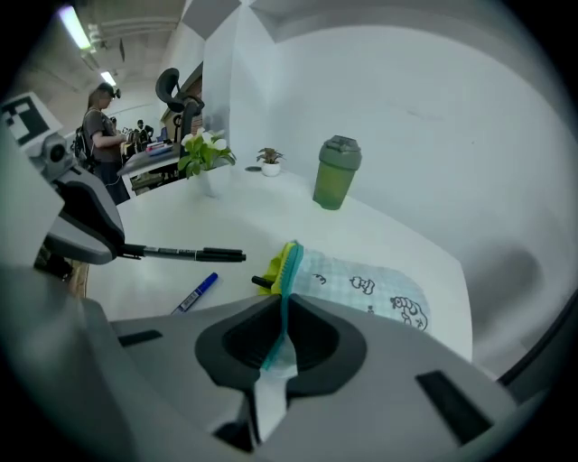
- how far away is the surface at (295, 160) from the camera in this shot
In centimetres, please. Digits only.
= 56.3
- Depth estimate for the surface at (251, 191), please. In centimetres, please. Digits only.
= 33.9
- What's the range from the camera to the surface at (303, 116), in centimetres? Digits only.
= 44.3
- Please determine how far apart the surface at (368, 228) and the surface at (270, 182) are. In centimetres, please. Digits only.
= 29.1
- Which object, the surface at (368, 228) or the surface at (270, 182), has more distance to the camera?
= surface at (270, 182)
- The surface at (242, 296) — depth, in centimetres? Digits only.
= 14.2
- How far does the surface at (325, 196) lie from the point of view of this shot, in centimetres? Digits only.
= 29.7
